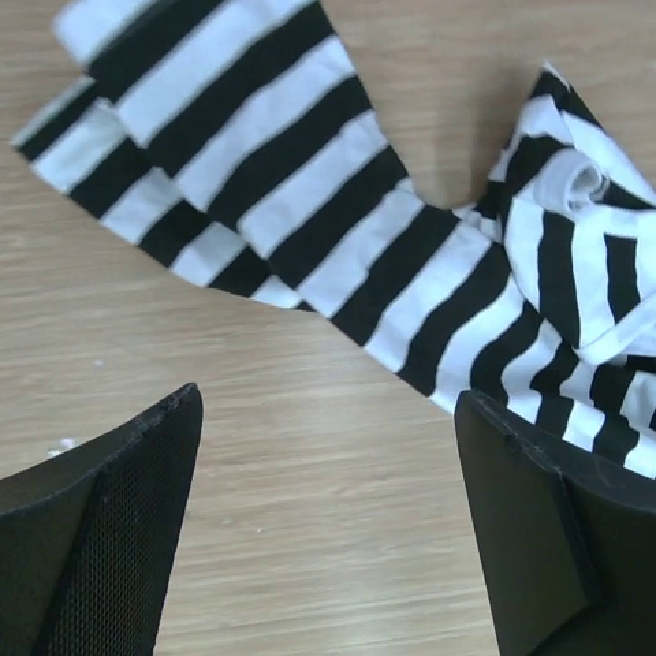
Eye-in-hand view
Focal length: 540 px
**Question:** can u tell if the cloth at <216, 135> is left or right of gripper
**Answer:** left

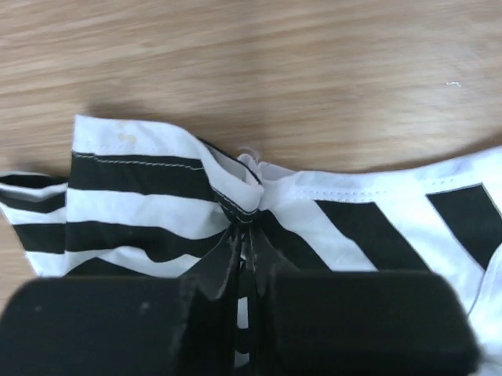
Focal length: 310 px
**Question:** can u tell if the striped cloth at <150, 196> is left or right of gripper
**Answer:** left

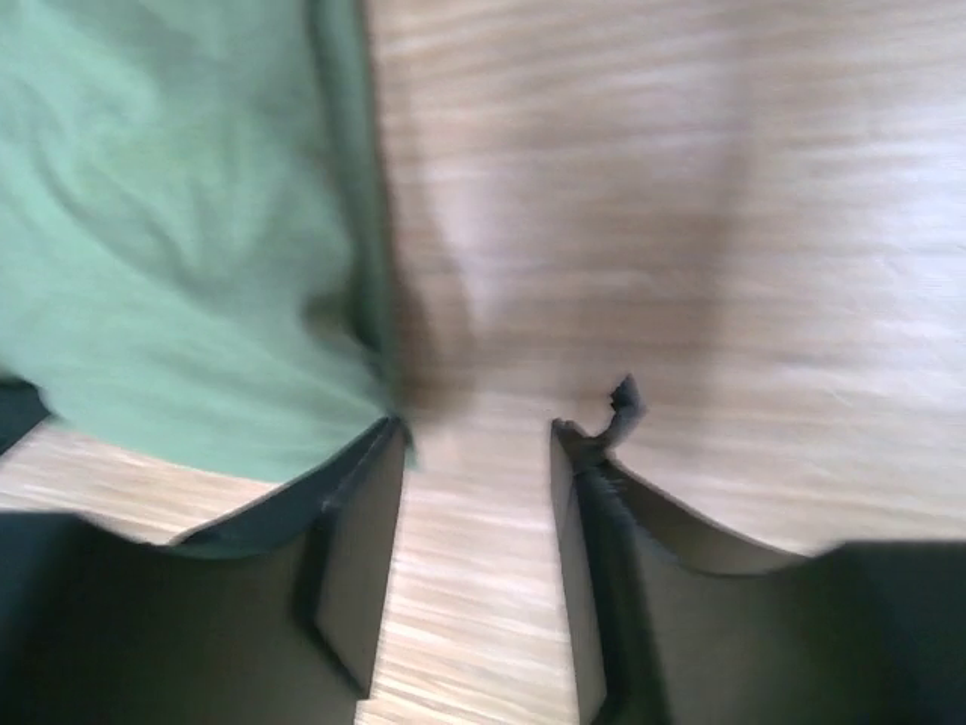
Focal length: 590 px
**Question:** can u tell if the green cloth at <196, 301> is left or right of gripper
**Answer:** left

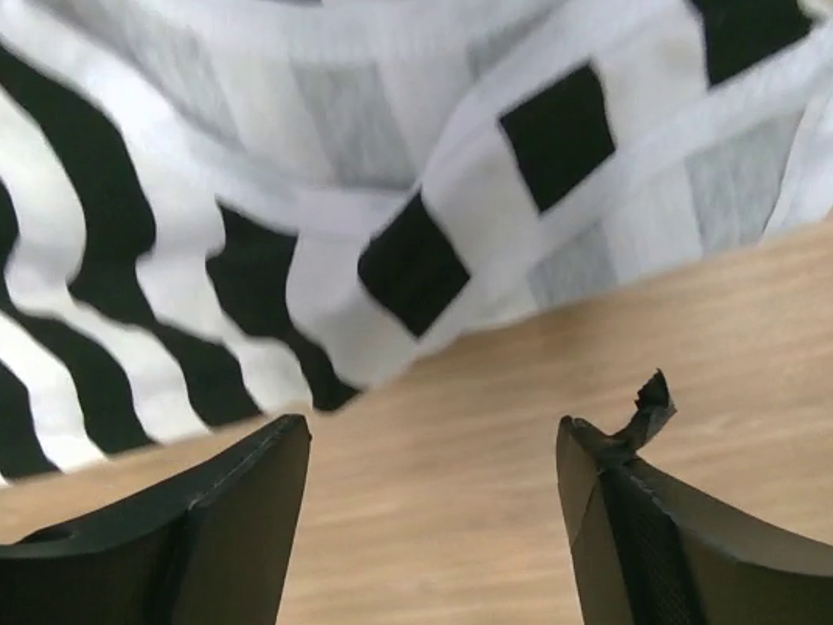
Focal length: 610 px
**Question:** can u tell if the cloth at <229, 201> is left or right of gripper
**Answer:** left

